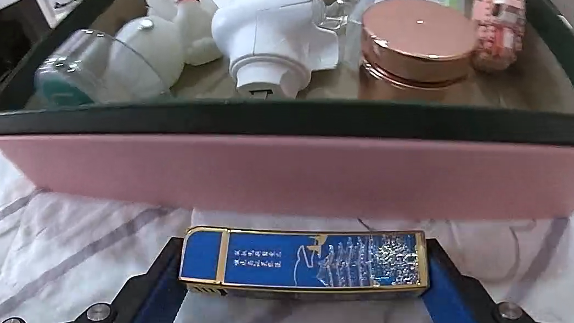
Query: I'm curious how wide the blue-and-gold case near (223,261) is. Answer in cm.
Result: 2.0 cm
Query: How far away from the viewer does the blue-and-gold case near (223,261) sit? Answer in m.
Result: 0.096 m
